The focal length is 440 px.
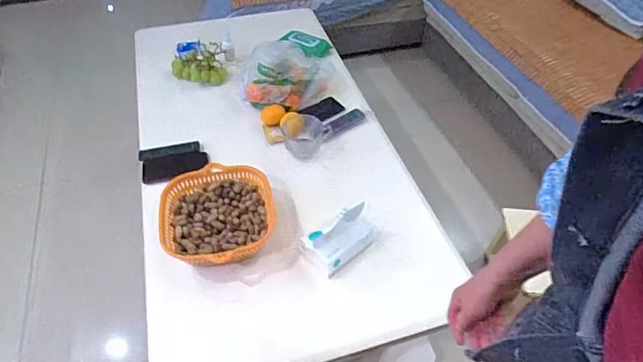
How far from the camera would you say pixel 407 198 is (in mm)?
1039

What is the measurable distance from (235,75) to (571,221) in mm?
1131

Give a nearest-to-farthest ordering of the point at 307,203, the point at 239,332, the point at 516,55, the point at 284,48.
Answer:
the point at 239,332 < the point at 307,203 < the point at 284,48 < the point at 516,55

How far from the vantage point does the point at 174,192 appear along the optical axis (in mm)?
954

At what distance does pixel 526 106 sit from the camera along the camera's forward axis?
1516 mm

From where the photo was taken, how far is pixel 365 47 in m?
2.04

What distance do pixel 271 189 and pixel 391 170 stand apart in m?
0.30

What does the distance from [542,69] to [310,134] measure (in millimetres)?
912

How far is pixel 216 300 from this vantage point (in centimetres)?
86.8

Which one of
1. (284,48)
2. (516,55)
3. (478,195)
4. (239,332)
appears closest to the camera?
(239,332)

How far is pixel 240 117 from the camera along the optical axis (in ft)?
4.08

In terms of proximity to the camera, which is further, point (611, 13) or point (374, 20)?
point (374, 20)

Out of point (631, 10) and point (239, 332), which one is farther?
point (631, 10)

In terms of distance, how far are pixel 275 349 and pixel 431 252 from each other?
377 mm

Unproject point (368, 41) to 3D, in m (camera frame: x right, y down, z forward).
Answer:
(0.216, -0.637, 2.007)

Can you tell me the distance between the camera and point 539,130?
156.8cm

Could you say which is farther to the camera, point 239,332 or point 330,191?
point 330,191

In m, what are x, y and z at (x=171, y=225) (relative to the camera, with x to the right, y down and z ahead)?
(-0.313, 0.093, 0.914)

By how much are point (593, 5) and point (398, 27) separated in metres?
0.76

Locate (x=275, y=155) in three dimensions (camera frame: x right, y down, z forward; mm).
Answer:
(-119, -64, 1132)

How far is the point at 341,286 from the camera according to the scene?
2.925 ft

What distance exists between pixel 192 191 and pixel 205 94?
0.42 meters

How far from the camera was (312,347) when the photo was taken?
0.81 m
